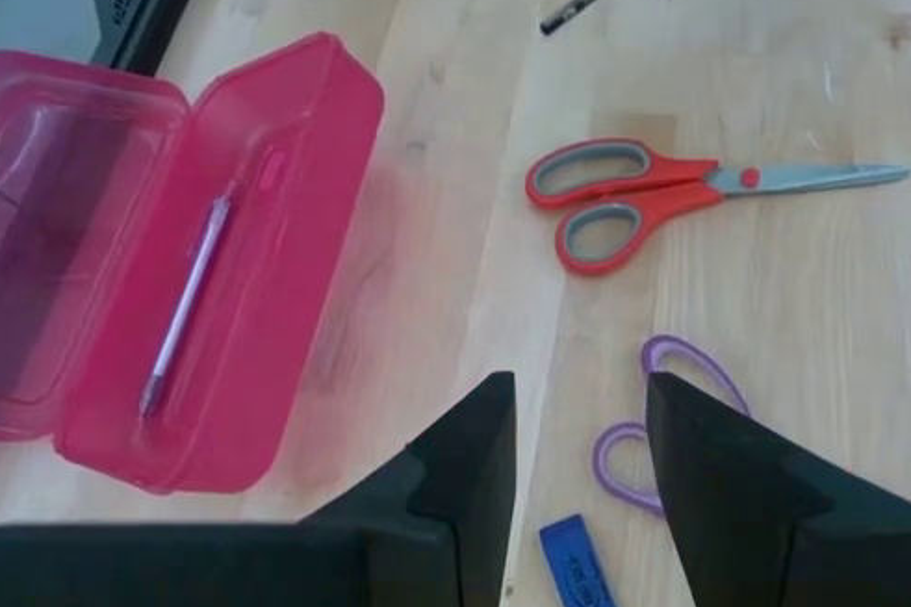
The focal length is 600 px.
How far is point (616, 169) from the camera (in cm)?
32.7
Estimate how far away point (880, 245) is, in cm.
29.4
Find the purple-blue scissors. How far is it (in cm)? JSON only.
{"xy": [663, 346], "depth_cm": 28.5}
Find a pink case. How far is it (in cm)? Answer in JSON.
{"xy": [86, 167], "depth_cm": 36.4}
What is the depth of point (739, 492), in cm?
7.0
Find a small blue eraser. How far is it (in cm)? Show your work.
Location: (581, 580)
Edge pixels: (555, 585), (600, 568)
Size in pixels = √((600 - 555)² + (585 - 568)²) = 48 px
Physical size ≈ 2.1 cm
Depth = focal length × physical size / size in pixels = 600 × 2.1 / 48 = 26.2 cm
